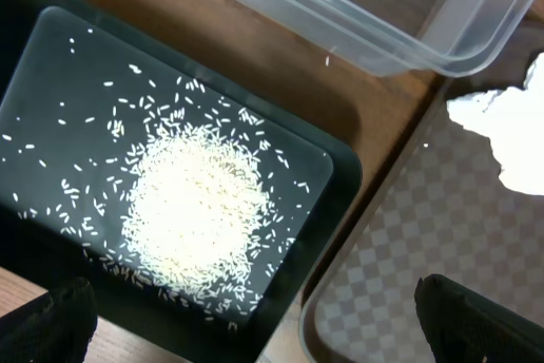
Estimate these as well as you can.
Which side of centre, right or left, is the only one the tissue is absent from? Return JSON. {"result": "left"}
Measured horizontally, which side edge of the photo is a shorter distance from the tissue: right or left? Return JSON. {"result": "right"}
